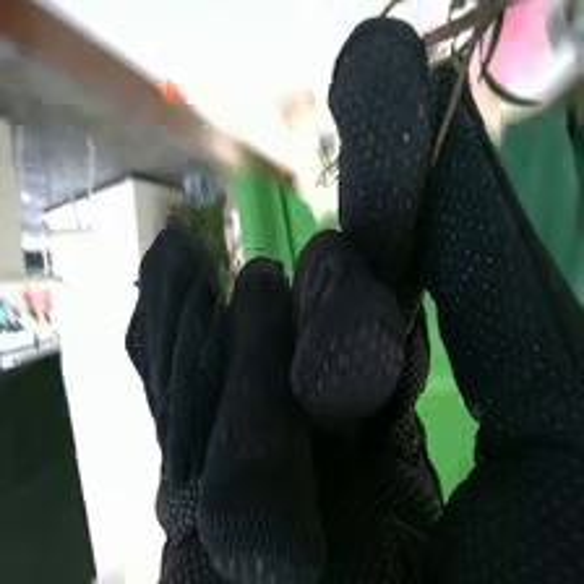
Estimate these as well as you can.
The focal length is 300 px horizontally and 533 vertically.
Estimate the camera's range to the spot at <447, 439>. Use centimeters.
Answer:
~121 centimeters.
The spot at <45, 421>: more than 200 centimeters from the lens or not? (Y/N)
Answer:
N.
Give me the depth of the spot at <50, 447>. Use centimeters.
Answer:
~65 centimeters.
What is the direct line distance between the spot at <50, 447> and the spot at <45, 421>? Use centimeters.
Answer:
~4 centimeters.
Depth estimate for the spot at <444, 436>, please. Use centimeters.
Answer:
~121 centimeters.
